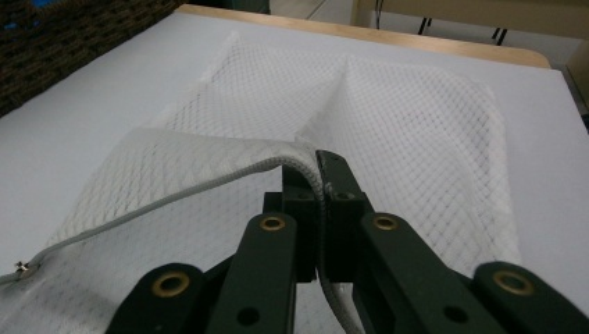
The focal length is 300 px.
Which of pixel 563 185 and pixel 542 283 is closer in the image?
pixel 542 283

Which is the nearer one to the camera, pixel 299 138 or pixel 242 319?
pixel 242 319

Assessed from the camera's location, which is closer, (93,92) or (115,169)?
(115,169)

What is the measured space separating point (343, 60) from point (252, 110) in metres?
0.128

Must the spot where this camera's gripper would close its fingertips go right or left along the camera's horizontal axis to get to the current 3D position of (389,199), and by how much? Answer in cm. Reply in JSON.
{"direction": "right", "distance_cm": 5.3}

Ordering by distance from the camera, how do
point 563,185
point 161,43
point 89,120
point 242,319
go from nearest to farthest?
point 242,319
point 563,185
point 89,120
point 161,43

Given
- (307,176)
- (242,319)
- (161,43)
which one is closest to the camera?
(242,319)

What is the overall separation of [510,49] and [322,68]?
0.257 m

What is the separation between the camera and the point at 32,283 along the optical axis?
160mm

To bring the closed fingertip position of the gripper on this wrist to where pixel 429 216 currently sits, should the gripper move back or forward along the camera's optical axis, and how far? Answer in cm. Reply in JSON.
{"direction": "forward", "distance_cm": 7.2}

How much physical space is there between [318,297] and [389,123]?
0.156m

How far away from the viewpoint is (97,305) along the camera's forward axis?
0.490ft

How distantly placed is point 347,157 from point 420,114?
0.084 meters

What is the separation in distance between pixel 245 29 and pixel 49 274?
33.5 cm

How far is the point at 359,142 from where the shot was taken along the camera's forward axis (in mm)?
232

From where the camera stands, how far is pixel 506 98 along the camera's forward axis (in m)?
0.279

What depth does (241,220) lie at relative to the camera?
0.184m

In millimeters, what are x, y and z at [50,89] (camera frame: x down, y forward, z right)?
(-76, 295, -240)

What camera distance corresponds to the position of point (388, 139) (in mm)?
233

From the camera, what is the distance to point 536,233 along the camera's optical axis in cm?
18.1

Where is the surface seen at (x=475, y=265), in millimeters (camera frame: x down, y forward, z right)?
(53, 163, 99)

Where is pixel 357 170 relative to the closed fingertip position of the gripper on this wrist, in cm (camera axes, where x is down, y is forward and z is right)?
(-0.4, 10.0, 3.6)

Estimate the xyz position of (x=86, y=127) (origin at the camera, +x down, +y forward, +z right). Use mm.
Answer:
(-33, 255, -176)

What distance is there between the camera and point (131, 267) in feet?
0.538

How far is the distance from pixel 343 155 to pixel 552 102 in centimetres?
21.1

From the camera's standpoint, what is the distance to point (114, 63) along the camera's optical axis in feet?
1.085

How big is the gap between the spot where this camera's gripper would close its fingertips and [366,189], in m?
0.096
